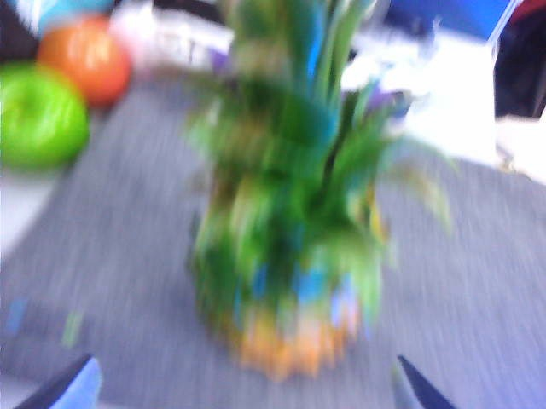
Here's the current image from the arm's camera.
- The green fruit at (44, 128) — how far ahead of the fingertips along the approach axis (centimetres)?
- ~21.4 cm.
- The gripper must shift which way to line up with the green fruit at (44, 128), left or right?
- Left.
